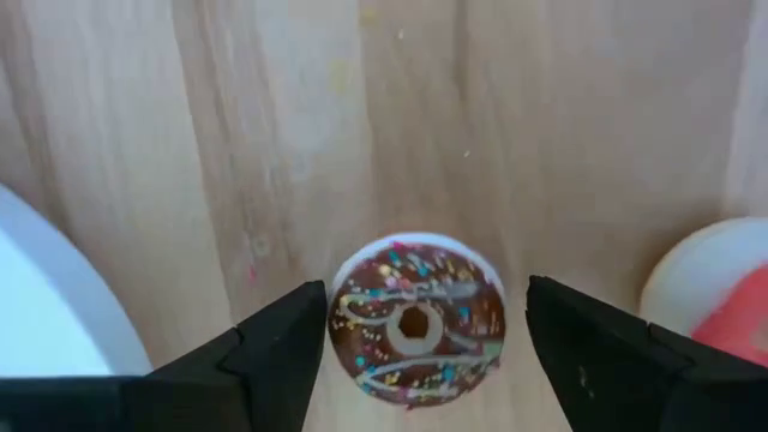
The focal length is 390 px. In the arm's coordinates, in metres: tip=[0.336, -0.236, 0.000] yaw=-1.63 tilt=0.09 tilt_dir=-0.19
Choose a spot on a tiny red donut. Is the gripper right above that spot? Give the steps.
Tiny red donut: at (735, 315)
Where the gripper would land: (423, 287)
Gap right in the picture ≈ 0.074 m
Gap up in the picture ≈ 0.000 m
Picture right, in the arm's axes = (cos(yaw), sin(yaw)) = (cos(-1.63), sin(-1.63)) = (-0.059, -0.998)
Picture up, in the arm's axes = (-sin(yaw), cos(yaw)) = (0.998, -0.059)
Move = gap right × picture right + gap up × picture up = 0.074 × (-0.059, -0.998) + 0.000 × (0.998, -0.059) = (-0.004, -0.074) m
Target = tip + move = (0.336, -0.236) + (-0.004, -0.074) = (0.332, -0.310) m
Length of the move = √((-0.004)² + (-0.074)²) = 0.074 m
Lined up (within 0.02 m)? 0.074 ≥ 0.02, so no
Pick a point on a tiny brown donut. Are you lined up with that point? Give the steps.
Tiny brown donut: at (415, 323)
Where the gripper would land: (423, 287)
Gap right in the picture ≈ -0.003 m
Gap up in the picture ≈ -0.003 m
Picture right, in the arm's axes = (cos(yaw), sin(yaw)) = (cos(-1.63), sin(-1.63)) = (-0.059, -0.998)
Picture up, in the arm's axes = (-sin(yaw), cos(yaw)) = (0.998, -0.059)
Move = gap right × picture right + gap up × picture up = -0.003 × (-0.059, -0.998) + (-0.003) × (0.998, -0.059) = (-0.003, 0.003) m
Target = tip + move = (0.336, -0.236) + (-0.003, 0.003) = (0.333, -0.233) m
Length of the move = √((-0.003)² + 0.003²) = 0.004 m
Lined up (within 0.02 m)? 0.004 < 0.02, so yes
